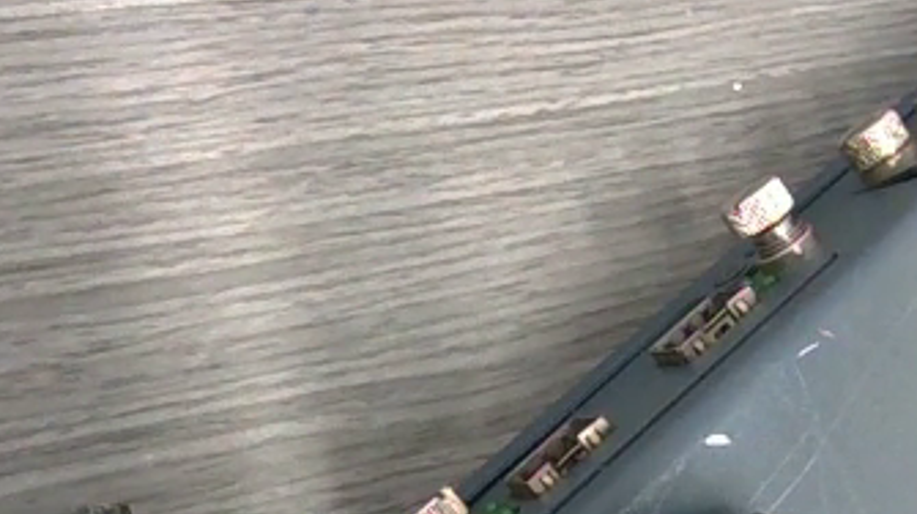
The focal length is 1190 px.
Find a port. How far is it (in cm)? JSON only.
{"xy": [699, 329], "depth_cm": 16.9}
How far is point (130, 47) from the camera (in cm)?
17.3
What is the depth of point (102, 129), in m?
0.171
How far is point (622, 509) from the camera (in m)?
0.148
